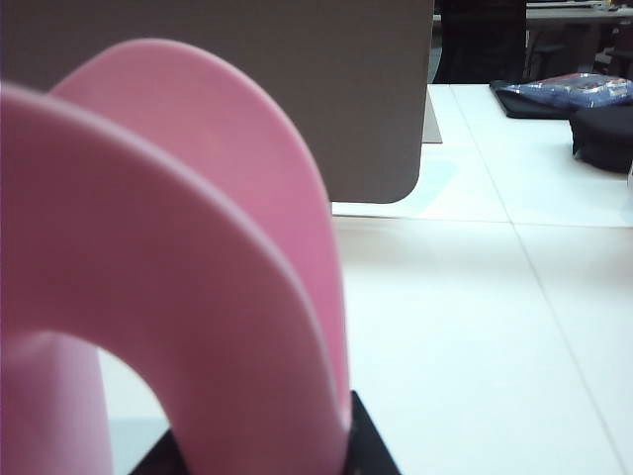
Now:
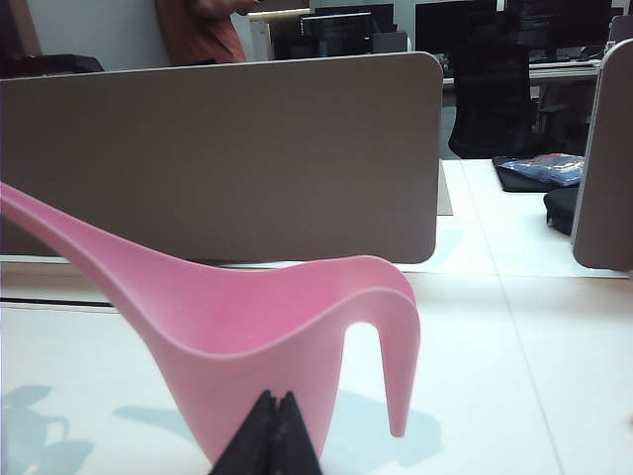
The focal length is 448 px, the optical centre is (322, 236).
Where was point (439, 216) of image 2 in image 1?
[425, 144]
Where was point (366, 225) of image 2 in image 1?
[310, 137]
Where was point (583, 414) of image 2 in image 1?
out of view
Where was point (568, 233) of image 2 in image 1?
[607, 167]
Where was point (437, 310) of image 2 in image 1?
[418, 275]
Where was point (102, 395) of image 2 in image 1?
out of view
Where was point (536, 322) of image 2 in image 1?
[584, 298]
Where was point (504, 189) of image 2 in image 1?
[509, 115]
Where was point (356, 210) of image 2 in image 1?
[293, 110]
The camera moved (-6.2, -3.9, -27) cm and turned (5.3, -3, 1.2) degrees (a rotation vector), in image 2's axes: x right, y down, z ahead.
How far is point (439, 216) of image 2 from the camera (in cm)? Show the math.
Match in image 1: (425, 144)
Lens distortion: small
Corrected for the turn = (425, 144) rotated by (-5.3, 3, -1.2) degrees = (447, 183)
Shift in y = 183 - 216 = -33 px
Pixels from centre = 183 - 236 = -53 px
Depth = (focal length · move down - pixels from centre · move ahead) / shift = (448 · (-3.9) - (-53) · (-27)) / (-33) = (-1747.2 - 1431) / (-33) = -3178.2 / (-33) = 96.3 cm
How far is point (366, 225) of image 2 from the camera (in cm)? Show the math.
Match in image 1: (310, 137)
Lens distortion: small
Corrected for the turn = (310, 137) rotated by (-5.3, 3, -1.2) degrees = (332, 180)
Shift in y = 180 - 225 = -45 px
Pixels from centre = 180 - 236 = -56 px
Depth = (focal length · move down - pixels from centre · move ahead) / shift = (448 · (-3.9) - (-56) · (-27)) / (-45) = (-1747.2 - 1512) / (-45) = -3259.2 / (-45) = 72.4 cm
